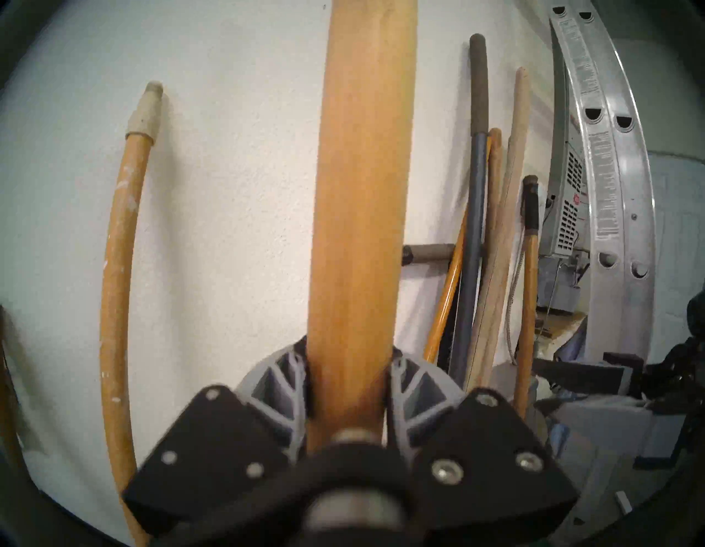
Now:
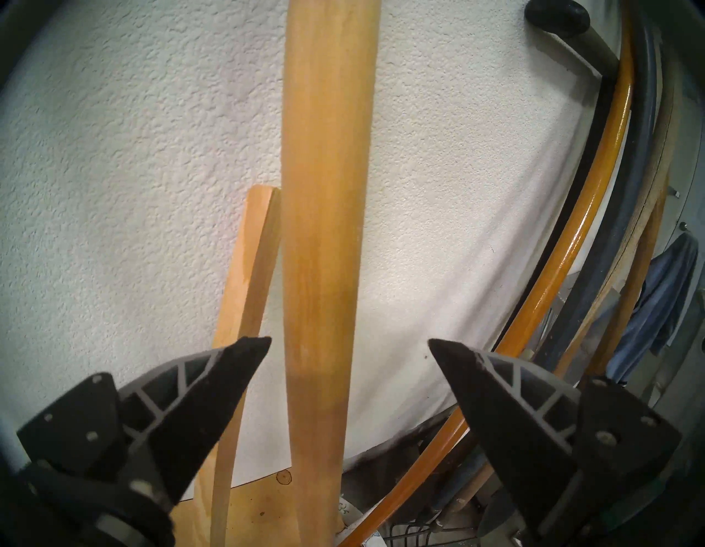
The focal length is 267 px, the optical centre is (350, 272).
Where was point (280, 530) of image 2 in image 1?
out of view
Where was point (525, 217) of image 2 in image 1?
[415, 347]
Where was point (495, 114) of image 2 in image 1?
hidden
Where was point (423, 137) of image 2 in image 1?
hidden
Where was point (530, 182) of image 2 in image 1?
[410, 329]
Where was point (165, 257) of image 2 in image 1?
hidden
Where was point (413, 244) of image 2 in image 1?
hidden
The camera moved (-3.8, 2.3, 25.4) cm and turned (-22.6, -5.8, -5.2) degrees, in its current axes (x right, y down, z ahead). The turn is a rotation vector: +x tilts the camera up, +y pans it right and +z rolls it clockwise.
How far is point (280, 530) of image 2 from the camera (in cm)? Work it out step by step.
In image 1: out of view, so can't triangulate
Depth ~ 37.3 cm
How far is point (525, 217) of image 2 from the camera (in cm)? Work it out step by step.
In image 1: (415, 347)
Lens distortion: too large to triangulate
Depth ~ 35.0 cm
